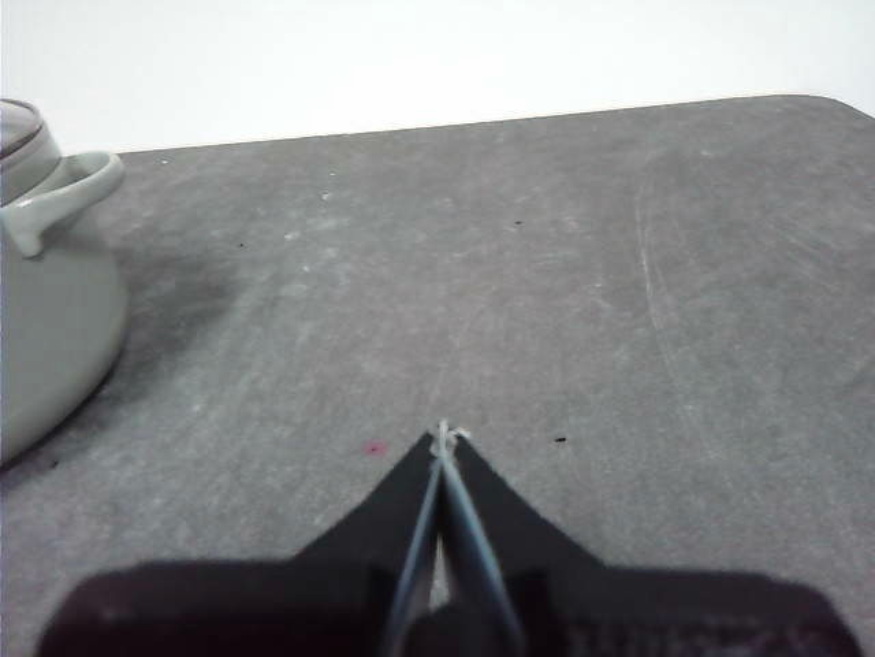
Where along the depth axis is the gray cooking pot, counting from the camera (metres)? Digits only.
0.30
